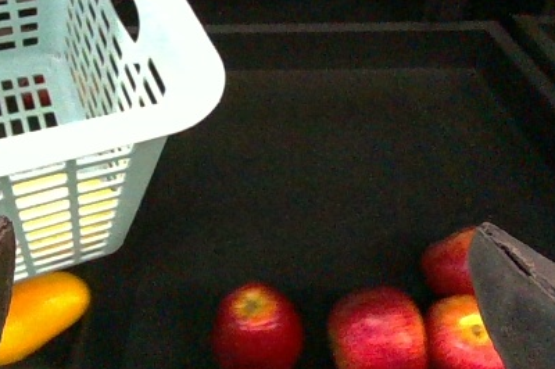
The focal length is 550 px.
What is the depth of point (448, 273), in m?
0.479
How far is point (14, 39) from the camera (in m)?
0.479
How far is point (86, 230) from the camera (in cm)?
33.9
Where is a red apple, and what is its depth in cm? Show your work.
Pixel: (375, 332)
Edges: (329, 337), (426, 337)
Size in pixels = 426 - 329 = 97 px
Physical size ~ 7.3 cm
Depth = focal length * physical size / size in pixels = 550 * 7.3 / 97 = 41.4 cm
